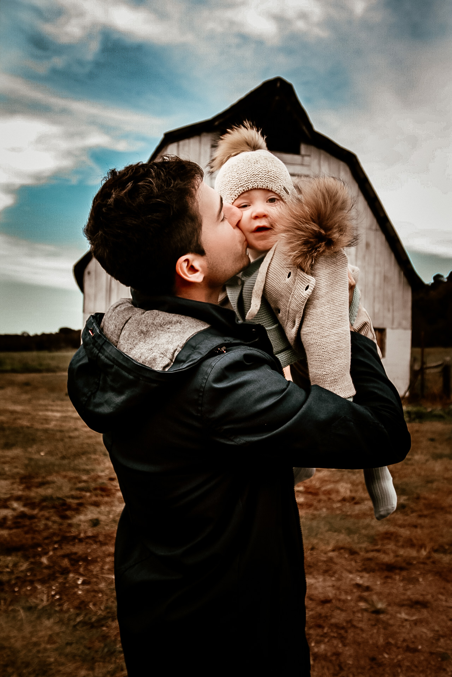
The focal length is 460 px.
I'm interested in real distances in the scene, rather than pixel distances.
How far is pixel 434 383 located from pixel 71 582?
28.1 ft

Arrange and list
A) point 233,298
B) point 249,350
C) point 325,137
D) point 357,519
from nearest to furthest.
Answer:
point 249,350, point 233,298, point 357,519, point 325,137

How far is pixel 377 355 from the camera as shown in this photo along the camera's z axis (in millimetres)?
1411

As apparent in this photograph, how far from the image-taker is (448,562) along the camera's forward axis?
359cm

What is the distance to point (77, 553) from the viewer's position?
3.65 metres

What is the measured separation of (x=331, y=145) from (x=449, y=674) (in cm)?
764

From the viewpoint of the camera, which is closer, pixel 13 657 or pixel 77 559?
pixel 13 657

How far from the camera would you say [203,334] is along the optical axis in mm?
1071

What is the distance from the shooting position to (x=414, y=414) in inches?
334

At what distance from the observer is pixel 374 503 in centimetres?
150

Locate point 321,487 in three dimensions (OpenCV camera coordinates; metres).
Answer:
(1.08, 1.68, 5.20)

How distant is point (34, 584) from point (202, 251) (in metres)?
3.07

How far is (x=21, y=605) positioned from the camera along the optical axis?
9.78 feet

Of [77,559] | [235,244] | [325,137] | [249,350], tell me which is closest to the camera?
[249,350]

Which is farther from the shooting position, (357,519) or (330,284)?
(357,519)

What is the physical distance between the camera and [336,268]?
1369 millimetres

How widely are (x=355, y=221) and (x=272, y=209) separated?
291 mm

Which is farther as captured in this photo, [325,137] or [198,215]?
[325,137]

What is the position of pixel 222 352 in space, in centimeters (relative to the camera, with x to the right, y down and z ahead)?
(-1, 3, 105)

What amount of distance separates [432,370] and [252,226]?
929 centimetres

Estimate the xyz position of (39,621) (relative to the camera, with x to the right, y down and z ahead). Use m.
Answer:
(-1.14, 1.73, 2.83)

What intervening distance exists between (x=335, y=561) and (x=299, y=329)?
288cm

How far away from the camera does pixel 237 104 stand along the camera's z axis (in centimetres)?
750
